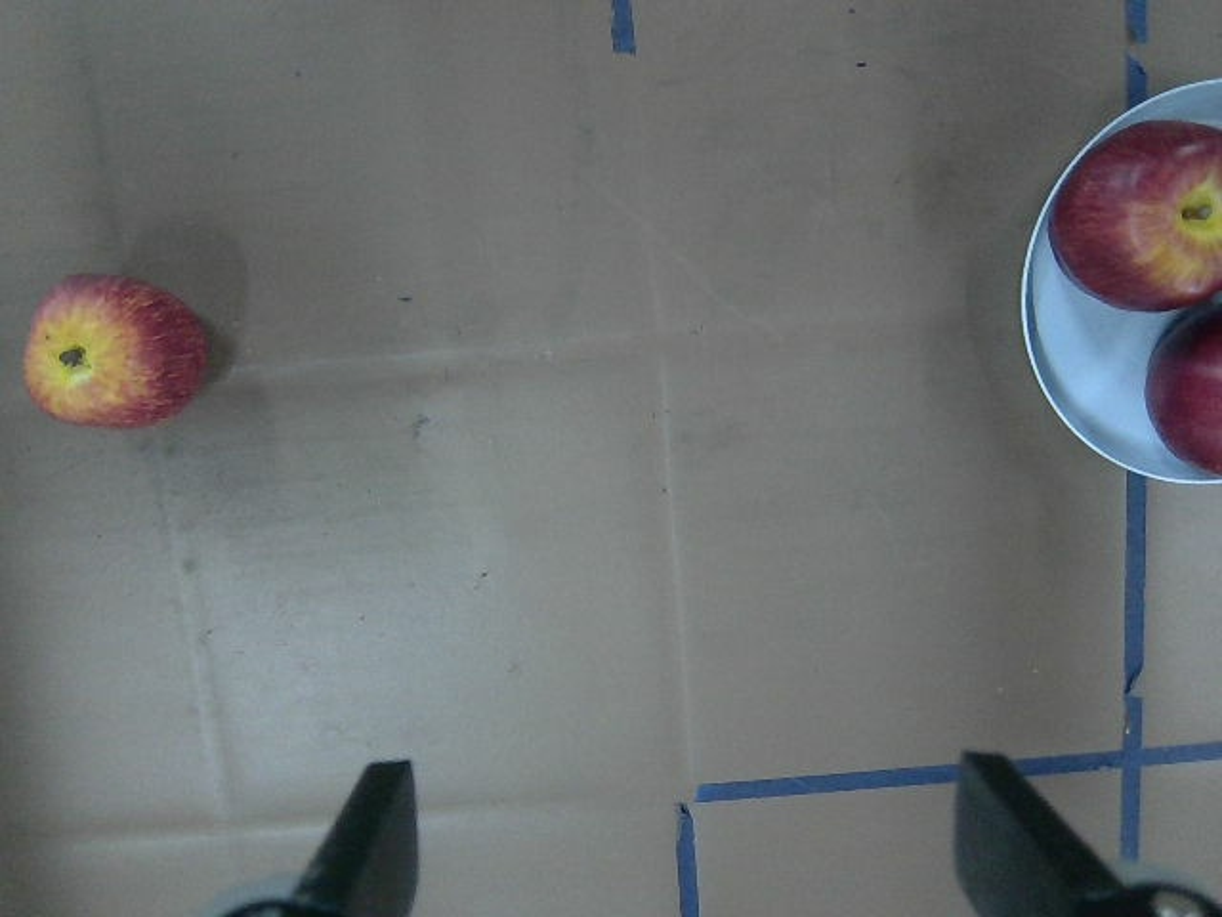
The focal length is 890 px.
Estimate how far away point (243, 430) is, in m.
0.440
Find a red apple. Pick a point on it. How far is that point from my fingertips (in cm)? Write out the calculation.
Where the fingertips would meet: pixel (680, 778), depth ≈ 16.0 cm
Red apple: pixel (117, 352), depth ≈ 37.2 cm
Ahead = object depth - fingertip depth = 37.2 - 16.0 = 21.2 cm
Right of the fingertips ≈ -22.0 cm
Down from the fingertips ≈ -10.2 cm
Distance = √(ahead² + right² + down²) = √(21.2² + (-22.0)² + (-10.2)²) = 32.2 cm
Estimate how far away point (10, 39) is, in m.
0.410
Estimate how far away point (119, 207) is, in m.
0.423
